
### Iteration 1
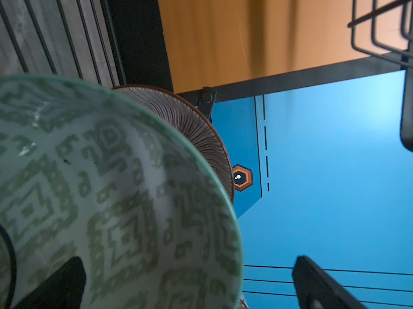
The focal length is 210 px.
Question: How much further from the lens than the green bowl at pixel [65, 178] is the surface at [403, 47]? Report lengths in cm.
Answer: 4.7cm


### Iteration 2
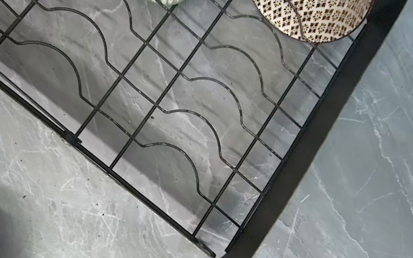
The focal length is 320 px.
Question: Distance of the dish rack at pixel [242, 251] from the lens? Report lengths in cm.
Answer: 24.2cm

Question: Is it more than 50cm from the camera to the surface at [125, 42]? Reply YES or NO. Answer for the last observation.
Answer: NO

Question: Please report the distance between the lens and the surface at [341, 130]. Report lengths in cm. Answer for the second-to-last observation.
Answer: 29.4cm

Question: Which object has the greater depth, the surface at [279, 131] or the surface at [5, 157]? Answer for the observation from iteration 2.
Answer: The surface at [279, 131]

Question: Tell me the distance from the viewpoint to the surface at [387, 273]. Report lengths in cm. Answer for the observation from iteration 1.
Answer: 37.5cm

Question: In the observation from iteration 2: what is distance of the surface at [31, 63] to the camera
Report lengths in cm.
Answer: 27.9cm

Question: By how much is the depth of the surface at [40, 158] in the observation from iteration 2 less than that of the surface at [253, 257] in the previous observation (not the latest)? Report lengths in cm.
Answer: 13.9cm

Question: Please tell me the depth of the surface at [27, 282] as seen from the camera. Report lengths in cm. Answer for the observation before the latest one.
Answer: 9.4cm

